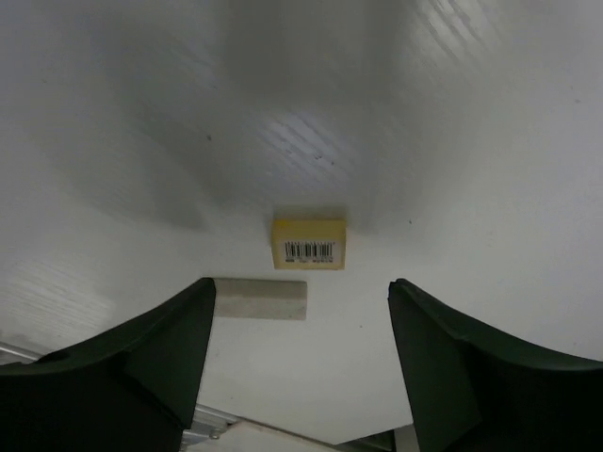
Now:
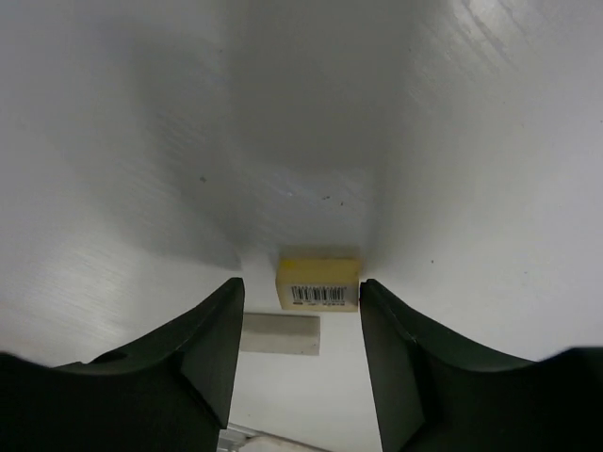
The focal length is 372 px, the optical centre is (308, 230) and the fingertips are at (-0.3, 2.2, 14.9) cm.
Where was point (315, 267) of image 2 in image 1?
[306, 225]
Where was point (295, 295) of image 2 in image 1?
[288, 251]
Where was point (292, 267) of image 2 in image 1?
[284, 226]
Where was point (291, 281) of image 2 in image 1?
[284, 237]
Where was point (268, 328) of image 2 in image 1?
[257, 292]
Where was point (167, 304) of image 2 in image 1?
[145, 271]
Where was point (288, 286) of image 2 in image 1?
[282, 242]
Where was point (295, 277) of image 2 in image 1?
[287, 234]
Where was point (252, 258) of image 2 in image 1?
[245, 219]
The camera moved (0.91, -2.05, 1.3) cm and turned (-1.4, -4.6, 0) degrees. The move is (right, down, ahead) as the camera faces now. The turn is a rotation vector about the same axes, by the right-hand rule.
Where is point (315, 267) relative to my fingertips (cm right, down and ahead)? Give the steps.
Same point in image 1: (306, 225)
Lens distortion: small
With the camera's turn undone = (306, 225) rotated by (1.4, 4.6, 0) degrees = (336, 216)
Parallax in y = 216 - 267 = -51 px
Pixels from centre = 216 - 230 = -14 px
Depth = (focal length · move down - pixels from centre · move ahead) / parallax = (372 · (-2.05) - (-14) · 1.3) / (-51) = (-762.6 - (-18.2)) / (-51) = -744.4 / (-51) = 14.6 cm
Right of the camera = (x - centre x) · depth / focal length = (315 - 308) · 14.6 / 372 = 0.3 cm
Down from the camera = (y - centre y) · depth / focal length = (267 - 230) · 14.6 / 372 = 1.5 cm
From the fingertips = (right, down, depth) - fingertips = (0.3, 1.5, 14.6) - (-0.3, 2.2, 14.9) = (0.6, -0.7, -0.3) cm
Between the fingers? yes
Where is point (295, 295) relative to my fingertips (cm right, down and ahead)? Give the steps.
Same point in image 1: (288, 251)
Lens distortion: small
With the camera's turn undone = (288, 251) rotated by (1.4, 4.6, 0) degrees = (318, 242)
Parallax in y = 242 - 295 = -53 px
Pixels from centre = 242 - 230 = 12 px
Depth = (focal length · move down - pixels from centre · move ahead) / parallax = (372 · (-2.05) - 12 · 1.3) / (-53) = (-762.6 - 15.6) / (-53) = -778.2 / (-53) = 14.7 cm
Right of the camera = (x - centre x) · depth / focal length = (295 - 308) · 14.7 / 372 = -0.5 cm
Down from the camera = (y - centre y) · depth / focal length = (295 - 230) · 14.7 / 372 = 2.6 cm
From the fingertips = (right, down, depth) - fingertips = (-0.5, 2.6, 14.7) - (-0.3, 2.2, 14.9) = (-0.2, 0.4, -0.2) cm
Between the fingers? yes
